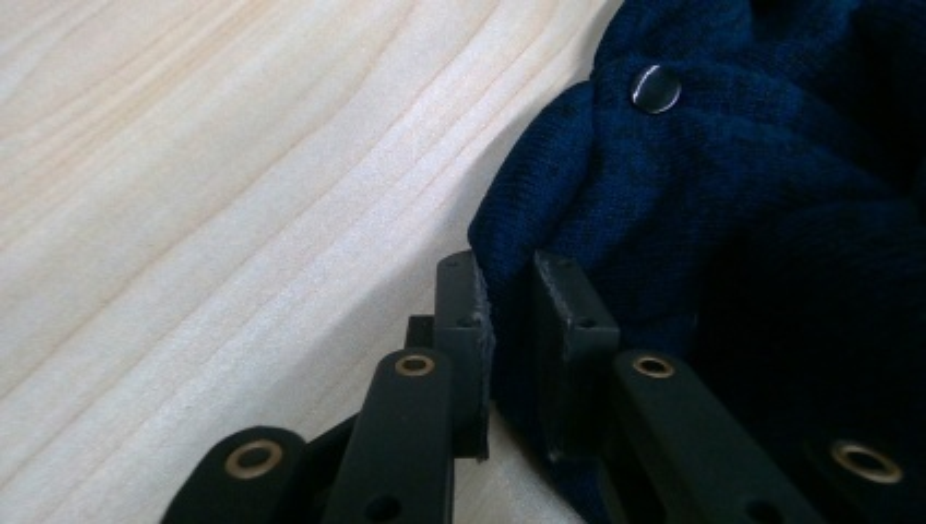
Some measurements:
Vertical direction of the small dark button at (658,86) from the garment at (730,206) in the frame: up
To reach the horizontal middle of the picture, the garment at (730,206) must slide left.
